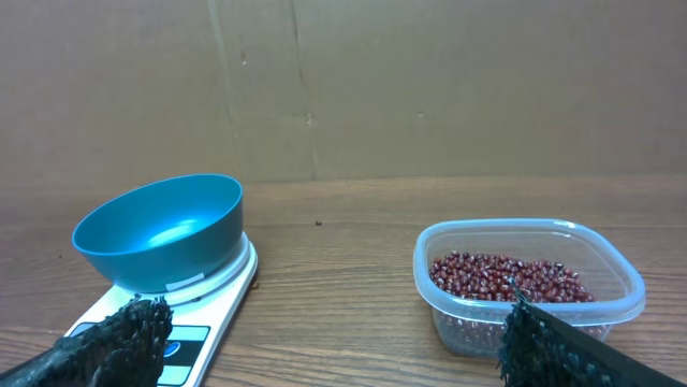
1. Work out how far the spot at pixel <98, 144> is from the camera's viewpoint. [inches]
27.7 in
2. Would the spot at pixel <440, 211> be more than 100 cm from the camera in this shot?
nope
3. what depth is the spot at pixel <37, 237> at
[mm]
565 mm
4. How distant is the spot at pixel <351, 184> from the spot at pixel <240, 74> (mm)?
268 mm
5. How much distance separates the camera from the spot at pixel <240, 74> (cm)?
59.4 cm
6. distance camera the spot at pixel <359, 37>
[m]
0.539 m
